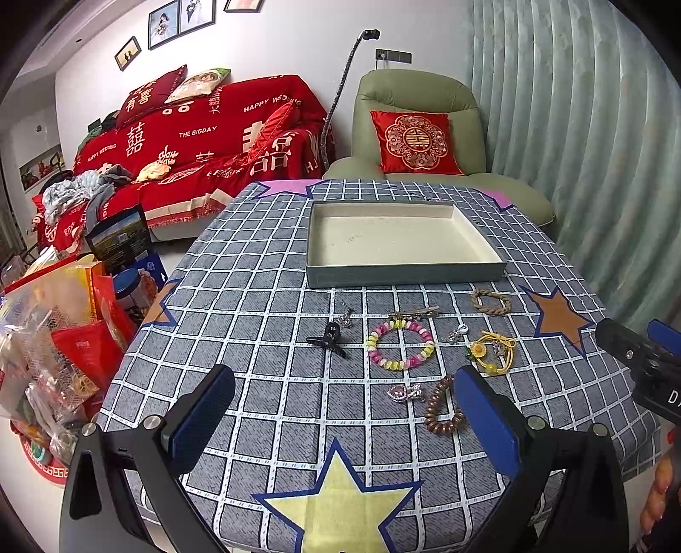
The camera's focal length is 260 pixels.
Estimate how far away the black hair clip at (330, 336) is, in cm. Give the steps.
Real size ≈ 3.1 cm
Endpoints: (325, 349), (336, 322)
Size in pixels = √((336 - 325)² + (349 - 322)²) = 29 px
Distance from the camera = focal length · real size / size in pixels = 260 · 3.1 / 29 = 27.8 cm
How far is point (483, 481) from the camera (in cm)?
15.7
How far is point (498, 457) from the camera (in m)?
0.061
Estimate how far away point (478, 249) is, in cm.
41.3
